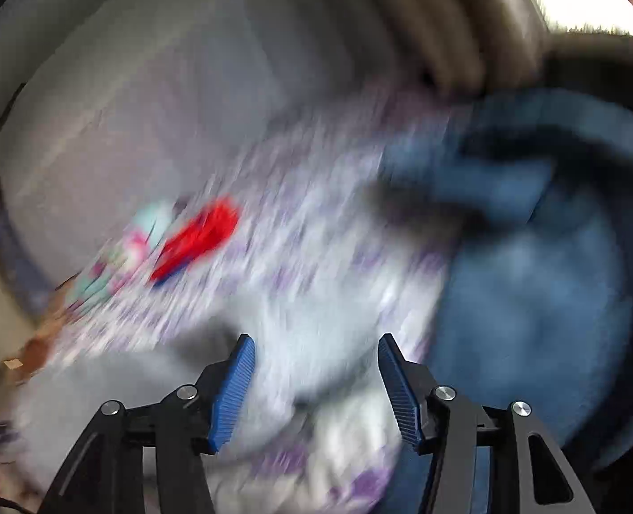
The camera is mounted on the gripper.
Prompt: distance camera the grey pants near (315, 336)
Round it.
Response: 21 centimeters

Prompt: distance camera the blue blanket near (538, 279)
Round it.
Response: 13 centimeters

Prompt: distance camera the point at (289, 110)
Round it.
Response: 81 centimeters

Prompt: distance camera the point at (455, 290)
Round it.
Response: 17 centimeters

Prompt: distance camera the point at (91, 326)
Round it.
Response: 52 centimeters

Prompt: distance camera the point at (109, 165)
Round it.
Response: 82 centimeters

